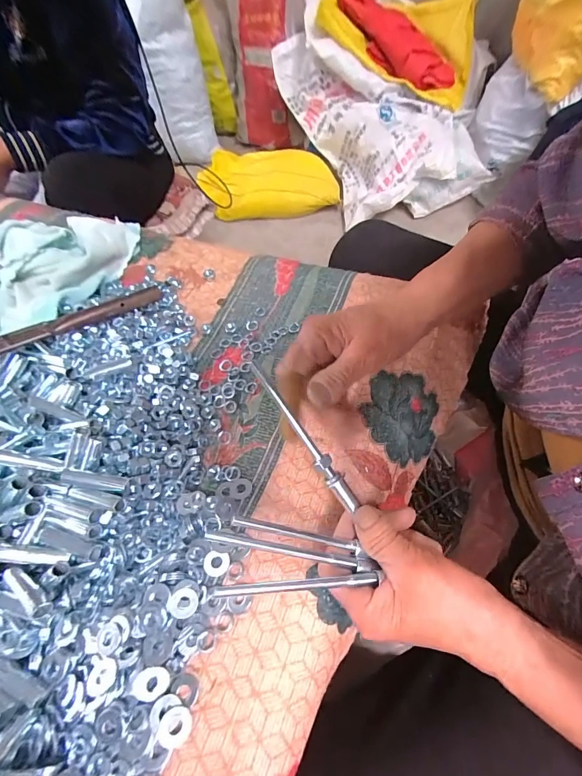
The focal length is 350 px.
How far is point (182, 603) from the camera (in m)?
0.25
